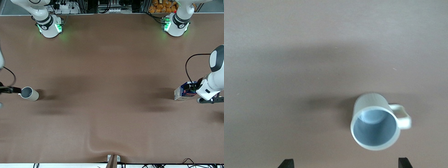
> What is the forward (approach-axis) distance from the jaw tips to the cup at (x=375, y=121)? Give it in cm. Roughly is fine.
24 centimeters.
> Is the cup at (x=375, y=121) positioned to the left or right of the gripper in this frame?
Right.
